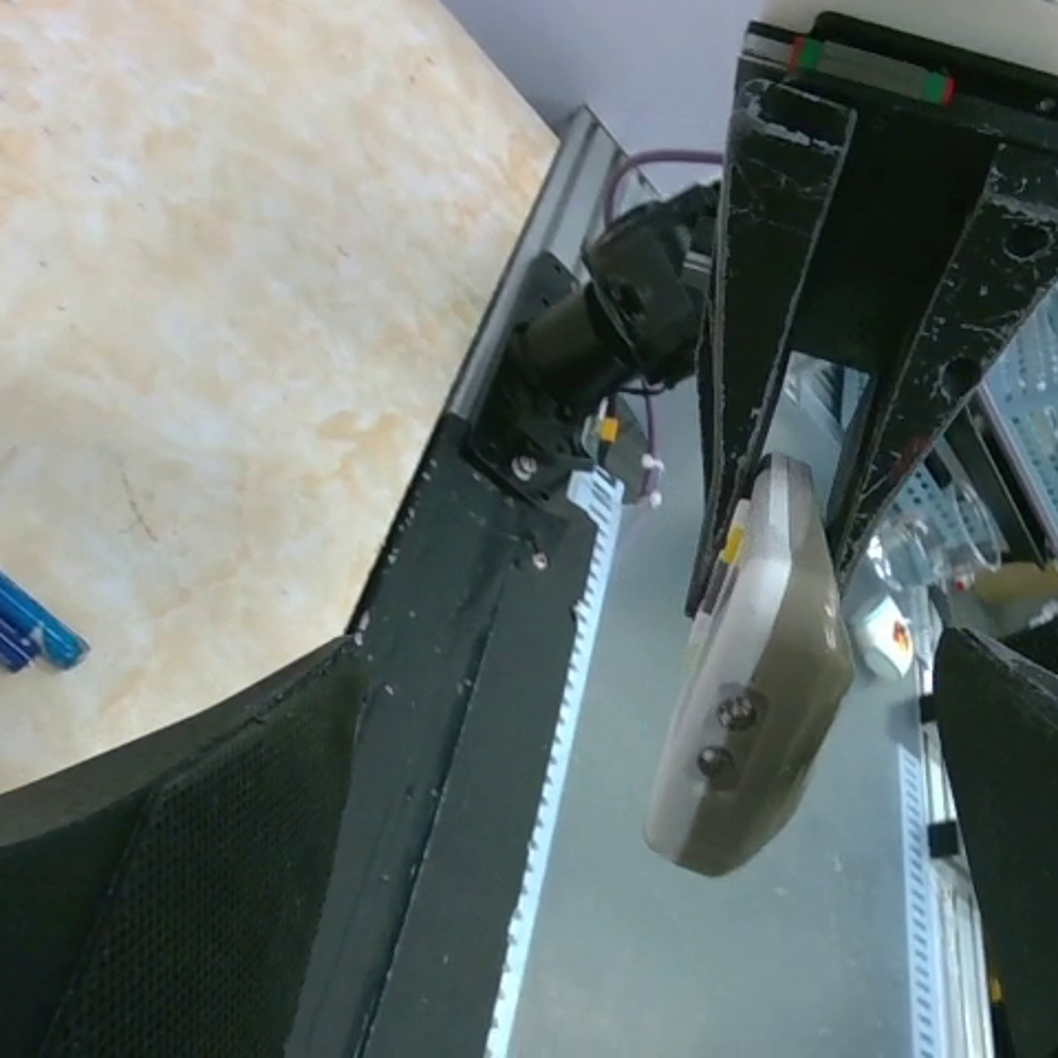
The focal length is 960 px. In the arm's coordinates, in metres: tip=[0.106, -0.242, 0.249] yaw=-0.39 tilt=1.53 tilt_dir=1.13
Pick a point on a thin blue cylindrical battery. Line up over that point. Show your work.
Thin blue cylindrical battery: pixel (65, 649)
Going straight down, the gripper lands at: (654, 652)
Offset right in the picture ≈ -0.028 m
Offset up in the picture ≈ 0.077 m
Picture right, in the arm's axes = (cos(yaw), sin(yaw)) = (cos(-0.39), sin(-0.39)) = (0.925, -0.380)
Picture up, in the arm's axes = (-sin(yaw), cos(yaw)) = (0.380, 0.925)
Move = offset right × picture right + offset up × picture up = -0.028 × (0.925, -0.380) + 0.077 × (0.380, 0.925) = (0.003, 0.082) m
New position = tip + move = (0.106, -0.242) + (0.003, 0.082) = (0.109, -0.160) m
Length of the move = √(0.003² + 0.082²) = 0.082 m
Already lined up (within 0.02 m)? 0.082 ≥ 0.02, so no
